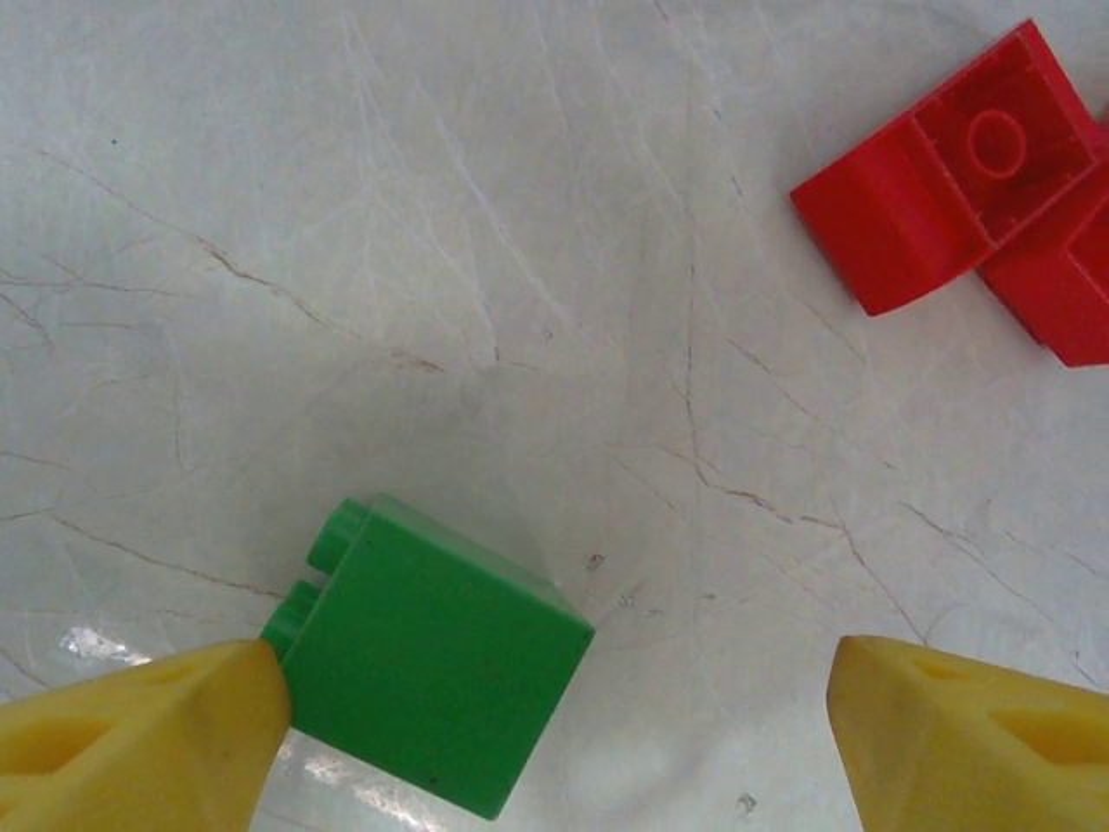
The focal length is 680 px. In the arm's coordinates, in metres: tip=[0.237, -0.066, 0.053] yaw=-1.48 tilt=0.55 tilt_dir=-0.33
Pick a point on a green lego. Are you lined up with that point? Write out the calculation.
Green lego: at (428, 663)
Where the gripper would land: (535, 656)
Offset right in the image ≈ -0.015 m
Offset up in the image ≈ -0.001 m
Image right, in the arm's axes = (cos(yaw), sin(yaw)) = (cos(-1.48), sin(-1.48)) = (0.091, -0.996)
Image up, in the arm's axes = (-sin(yaw), cos(yaw)) = (0.996, 0.091)
Move = offset right * image right + offset up * image up = -0.015 * (0.091, -0.996) + (-0.001) * (0.996, 0.091) = (-0.002, 0.015) m
Goal = tip + move = (0.237, -0.066) + (-0.002, 0.015) = (0.235, -0.051) m
Length of the move = sqrt((-0.002)^2 + 0.015^2) = 0.015 m
Lined up (within 0.02 m)? 0.015 < 0.02, so yes
